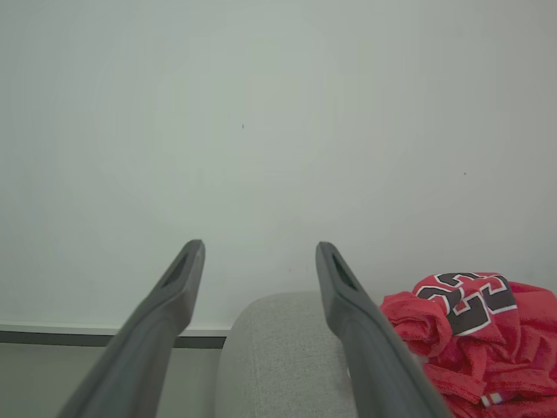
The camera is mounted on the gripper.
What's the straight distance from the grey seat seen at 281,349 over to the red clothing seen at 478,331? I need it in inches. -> 8.5 in
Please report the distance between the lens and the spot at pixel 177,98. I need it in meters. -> 0.577 m
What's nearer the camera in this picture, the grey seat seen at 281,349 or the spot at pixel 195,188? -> the grey seat seen at 281,349
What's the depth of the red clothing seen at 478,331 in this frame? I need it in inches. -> 9.3 in
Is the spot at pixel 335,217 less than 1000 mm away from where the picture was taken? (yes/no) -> yes
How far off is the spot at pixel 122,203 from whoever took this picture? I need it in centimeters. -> 61.9 cm
